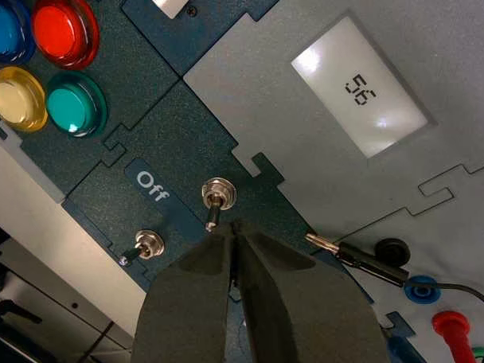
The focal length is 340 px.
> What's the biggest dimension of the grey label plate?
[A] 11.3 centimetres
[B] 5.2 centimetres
[B]
